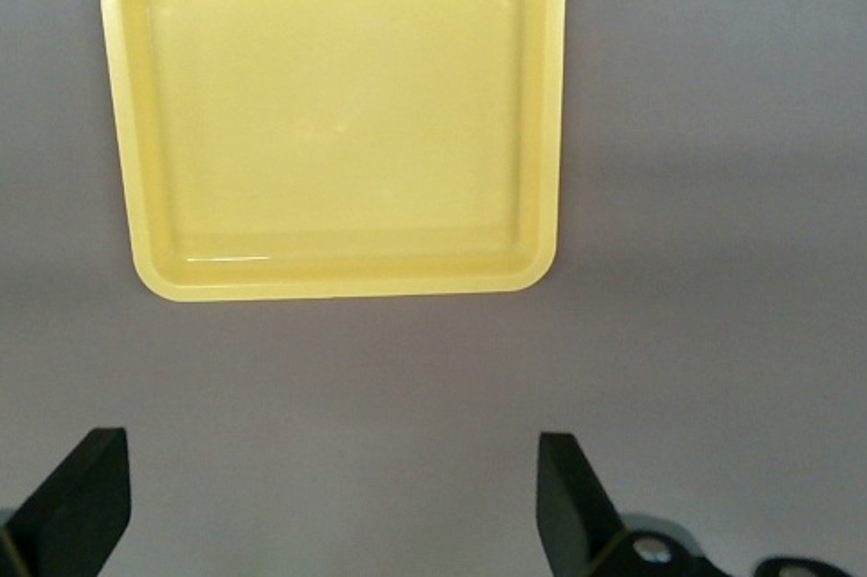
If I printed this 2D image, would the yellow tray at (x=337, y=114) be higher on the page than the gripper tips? Yes.
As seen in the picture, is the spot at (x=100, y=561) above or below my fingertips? In the picture, the spot at (x=100, y=561) is below the fingertips.
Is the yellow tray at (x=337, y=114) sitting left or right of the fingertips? I'd say left.
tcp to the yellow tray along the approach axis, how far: About 39.2 cm, forward only.
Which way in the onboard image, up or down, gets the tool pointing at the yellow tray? It has to go up to point at the yellow tray.
